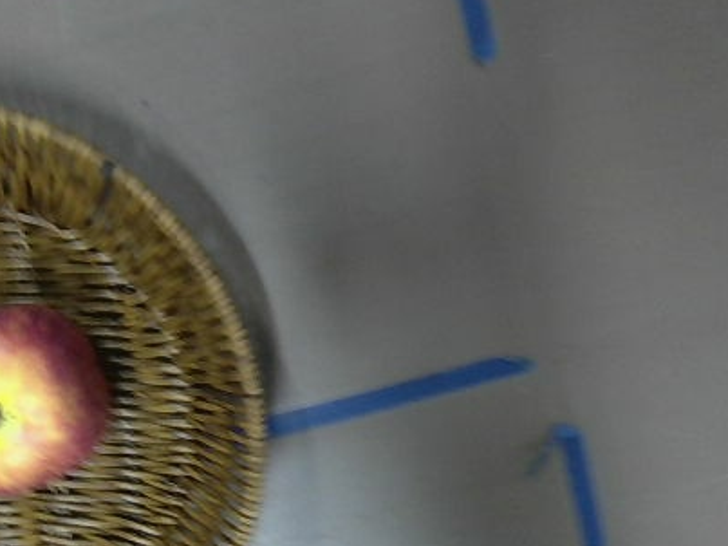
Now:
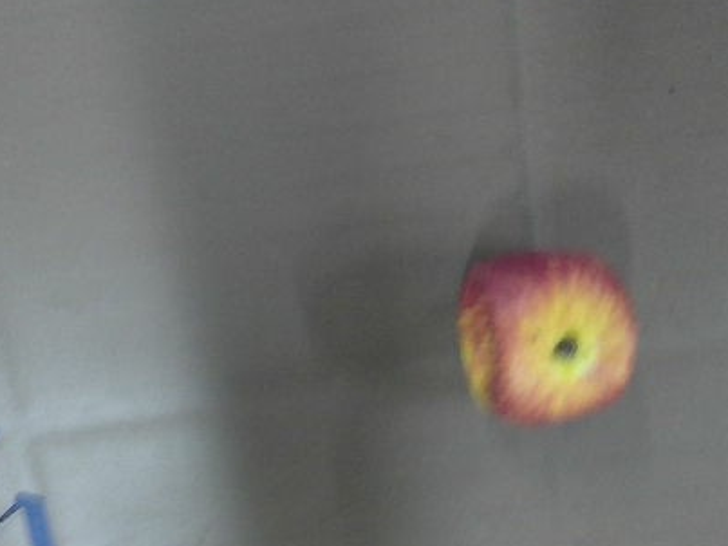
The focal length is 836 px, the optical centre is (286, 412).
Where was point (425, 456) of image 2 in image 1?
out of view
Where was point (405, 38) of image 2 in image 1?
out of view
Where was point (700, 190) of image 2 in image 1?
out of view
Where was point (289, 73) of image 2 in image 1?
out of view
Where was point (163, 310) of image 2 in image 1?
[703, 213]
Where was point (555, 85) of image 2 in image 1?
out of view
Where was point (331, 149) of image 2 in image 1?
out of view
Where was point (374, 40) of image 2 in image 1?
out of view
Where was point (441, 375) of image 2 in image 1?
out of view
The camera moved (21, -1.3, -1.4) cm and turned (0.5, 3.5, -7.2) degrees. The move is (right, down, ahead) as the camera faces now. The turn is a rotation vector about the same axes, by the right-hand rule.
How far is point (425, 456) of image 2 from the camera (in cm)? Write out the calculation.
Match in image 1: out of view, so can't triangulate
Estimated depth ≈ 37.6 cm
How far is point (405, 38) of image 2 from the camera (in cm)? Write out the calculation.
Match in image 1: out of view, so can't triangulate
Estimated depth ≈ 34.1 cm
